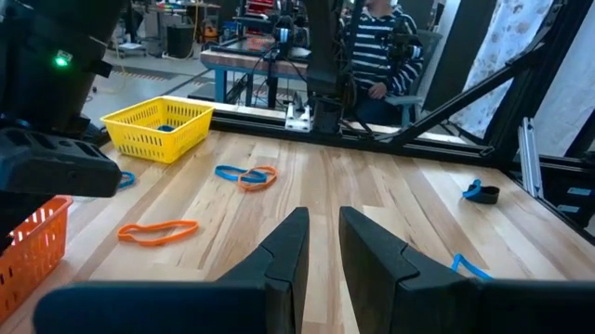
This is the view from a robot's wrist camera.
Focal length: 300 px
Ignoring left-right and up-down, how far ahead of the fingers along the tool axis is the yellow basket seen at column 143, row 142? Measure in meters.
roughly 0.323 m
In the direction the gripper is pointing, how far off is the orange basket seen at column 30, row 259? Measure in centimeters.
roughly 9.1 cm
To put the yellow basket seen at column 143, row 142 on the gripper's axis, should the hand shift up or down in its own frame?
down
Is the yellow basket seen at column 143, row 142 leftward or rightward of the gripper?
left
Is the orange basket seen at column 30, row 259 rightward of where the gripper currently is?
no
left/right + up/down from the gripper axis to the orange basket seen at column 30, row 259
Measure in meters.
left 0.214 m, down 0.086 m
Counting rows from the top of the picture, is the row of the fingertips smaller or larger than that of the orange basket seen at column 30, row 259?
smaller
